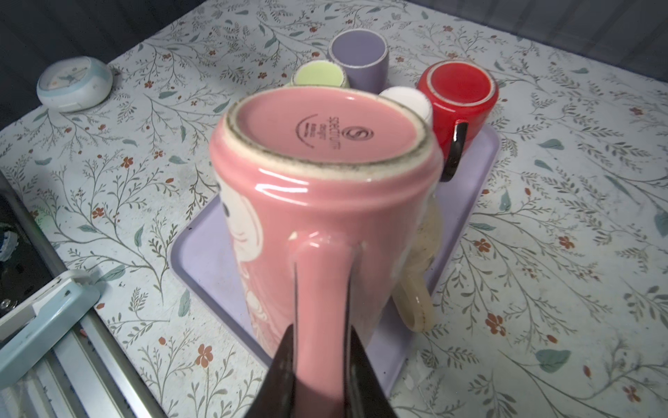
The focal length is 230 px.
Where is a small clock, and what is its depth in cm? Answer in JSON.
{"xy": [75, 82], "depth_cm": 38.2}
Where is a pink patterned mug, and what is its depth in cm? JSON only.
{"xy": [291, 176], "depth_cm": 6.4}
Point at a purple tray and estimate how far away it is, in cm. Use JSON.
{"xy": [203, 264], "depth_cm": 27.0}
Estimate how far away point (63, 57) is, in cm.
45.9
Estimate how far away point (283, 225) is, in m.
0.068
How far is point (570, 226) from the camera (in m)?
0.268
